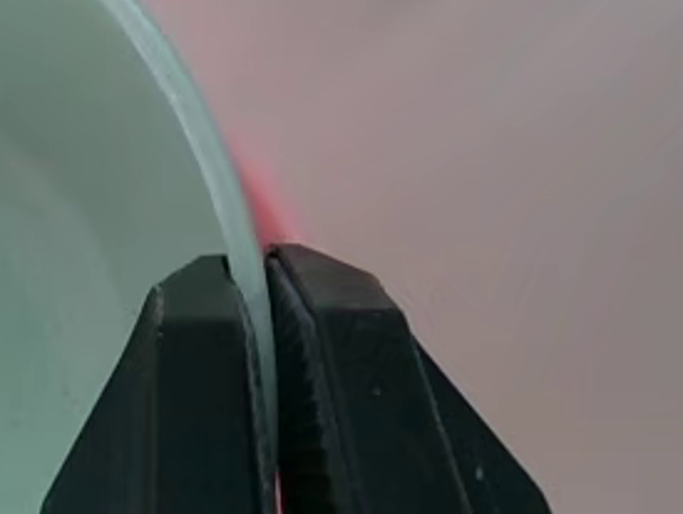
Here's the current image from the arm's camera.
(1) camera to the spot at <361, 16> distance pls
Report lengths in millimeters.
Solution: approximately 208mm
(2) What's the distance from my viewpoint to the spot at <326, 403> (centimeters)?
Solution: approximately 7.1cm
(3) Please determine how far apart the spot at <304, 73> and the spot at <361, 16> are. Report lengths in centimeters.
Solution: approximately 1.7cm
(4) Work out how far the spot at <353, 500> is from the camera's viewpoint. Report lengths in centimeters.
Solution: approximately 6.5cm
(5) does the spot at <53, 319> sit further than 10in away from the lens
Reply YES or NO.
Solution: NO
